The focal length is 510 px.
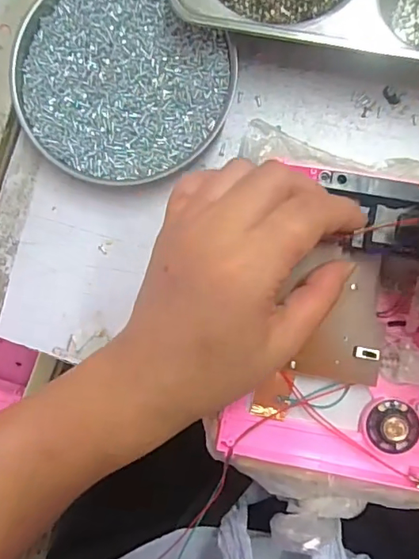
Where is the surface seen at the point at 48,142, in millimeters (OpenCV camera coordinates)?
(-98, -83, 309)

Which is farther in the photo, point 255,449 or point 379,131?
point 379,131

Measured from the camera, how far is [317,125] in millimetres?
319

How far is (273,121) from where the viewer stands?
0.321 m

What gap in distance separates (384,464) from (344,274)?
11.1 cm

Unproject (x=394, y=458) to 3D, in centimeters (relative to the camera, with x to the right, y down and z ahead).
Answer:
(10.2, 9.9, 27.9)

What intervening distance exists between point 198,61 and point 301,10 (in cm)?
6.6

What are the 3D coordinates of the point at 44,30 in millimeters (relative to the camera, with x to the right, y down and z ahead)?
(-103, -155, 316)

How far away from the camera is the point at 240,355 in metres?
0.215

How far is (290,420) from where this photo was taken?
0.936ft

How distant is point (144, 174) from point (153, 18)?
3.82 inches

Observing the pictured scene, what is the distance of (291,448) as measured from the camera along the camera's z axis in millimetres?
284

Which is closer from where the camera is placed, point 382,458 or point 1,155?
point 382,458

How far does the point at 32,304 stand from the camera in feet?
1.093

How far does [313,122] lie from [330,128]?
0.012 m

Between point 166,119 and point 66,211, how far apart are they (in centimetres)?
8.9

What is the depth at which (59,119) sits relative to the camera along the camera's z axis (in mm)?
312

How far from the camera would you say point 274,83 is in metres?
0.323

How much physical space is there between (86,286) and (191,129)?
0.120 m

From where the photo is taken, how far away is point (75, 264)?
1.079 feet

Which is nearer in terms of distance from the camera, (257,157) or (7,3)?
(257,157)
